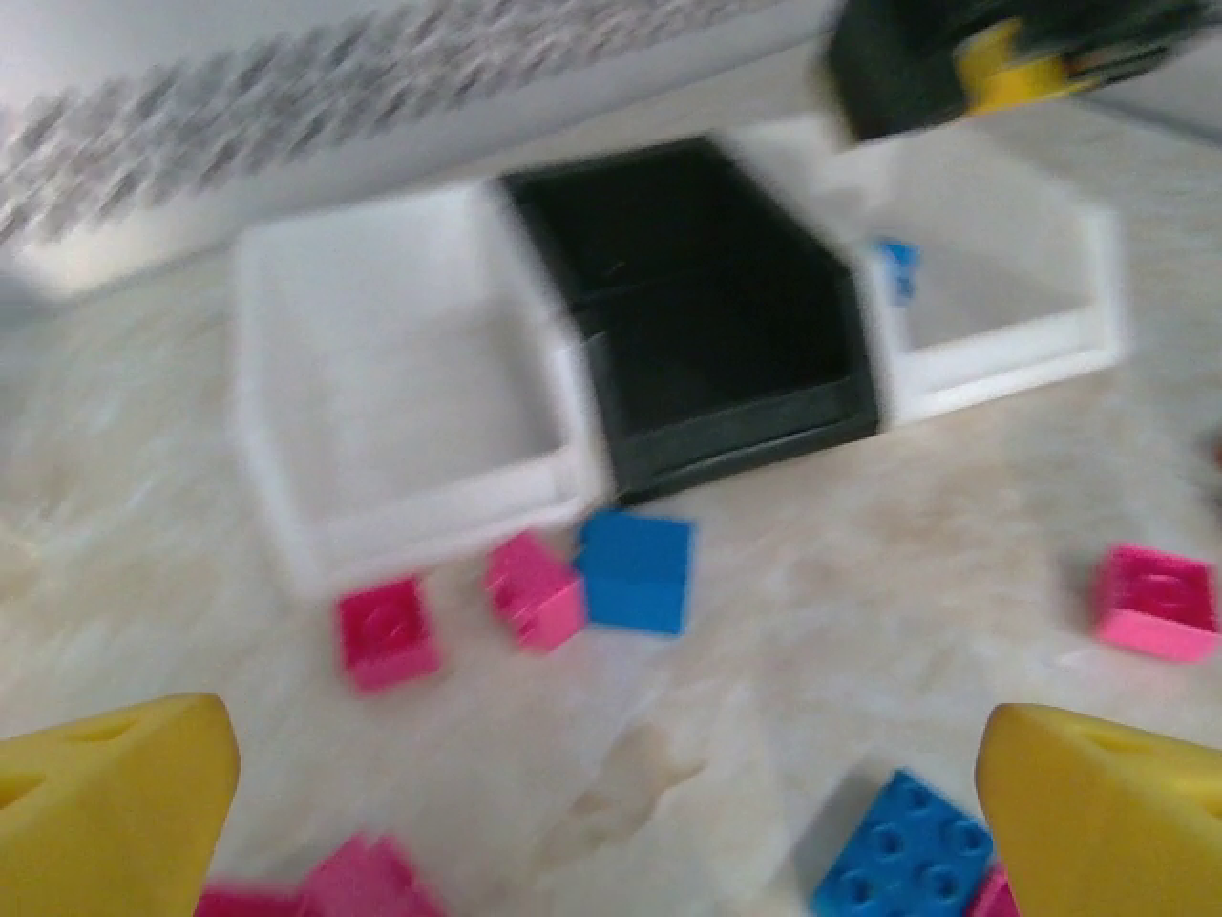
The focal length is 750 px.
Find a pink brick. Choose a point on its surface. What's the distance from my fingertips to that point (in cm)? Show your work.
Where the fingertips would meet: pixel (604, 739), depth ≈ 9.4 cm
Pink brick: pixel (1156, 610), depth ≈ 25.2 cm
Forward = object depth - fingertip depth = 25.2 - 9.4 = 15.8 cm
Right of the fingertips ≈ 18.9 cm
Down from the fingertips ≈ 1.5 cm
Distance = √(forward² + right² + down²) = √(15.8² + 18.9² + 1.5²) = 24.7 cm
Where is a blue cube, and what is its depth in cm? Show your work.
Location: (634, 562)
Edge pixels: (626, 627), (641, 515)
Apparent size = √((641 - 626)² + (627 - 515)²) = 113 px
Physical size ≈ 4.1 cm
Depth = focal length · physical size / apparent size = 750 · 4.1 / 113 = 27.2 cm
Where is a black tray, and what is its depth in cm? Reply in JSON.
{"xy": [718, 319], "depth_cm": 40.3}
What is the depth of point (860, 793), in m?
0.238
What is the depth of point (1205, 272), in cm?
41.6
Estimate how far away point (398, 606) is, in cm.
27.0
